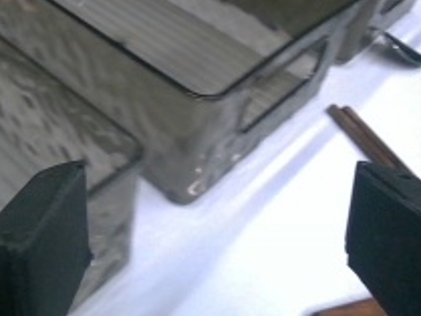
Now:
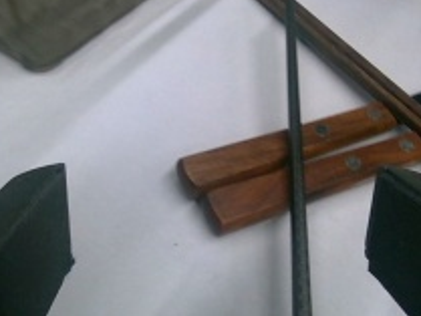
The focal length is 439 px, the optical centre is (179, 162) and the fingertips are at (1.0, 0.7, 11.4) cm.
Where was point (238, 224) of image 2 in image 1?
out of view
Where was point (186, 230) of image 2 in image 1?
out of view
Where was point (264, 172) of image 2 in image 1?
out of view
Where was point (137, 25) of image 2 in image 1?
[260, 162]
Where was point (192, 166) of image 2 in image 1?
out of view
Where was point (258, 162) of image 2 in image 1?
out of view
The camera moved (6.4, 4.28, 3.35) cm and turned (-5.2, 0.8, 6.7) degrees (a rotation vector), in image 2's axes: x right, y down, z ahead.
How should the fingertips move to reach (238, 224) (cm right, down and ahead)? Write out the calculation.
Same point in image 1: out of view, so can't triangulate
Depth by eye ≈ 15.6 cm
Right of the camera = (x - centre x) * depth / focal length = (238 - 179) * 15.6 / 439 = 2.1 cm
Down from the camera = (y - centre y) * depth / focal length = (224 - 162) * 15.6 / 439 = 2.2 cm
From the fingertips = (right, down, depth) - fingertips = (2.1, 2.2, 15.6) - (1.0, 0.7, 11.4) = (1.1, 1.5, 4.2) cm
Would the fingertips close on that exact spot? no
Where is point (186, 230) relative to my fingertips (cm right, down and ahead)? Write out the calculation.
Same point in image 1: out of view, so can't triangulate
Depth by eye ≈ 16.1 cm
Right of the camera = (x - centre x) * depth / focal length = (186 - 179) * 16.1 / 439 = 0.3 cm
Down from the camera = (y - centre y) * depth / focal length = (230 - 162) * 16.1 / 439 = 2.5 cm
From the fingertips = (right, down, depth) - fingertips = (0.3, 2.5, 16.1) - (1.0, 0.7, 11.4) = (-0.7, 1.8, 4.7) cm
Would the fingertips close on that exact spot? no
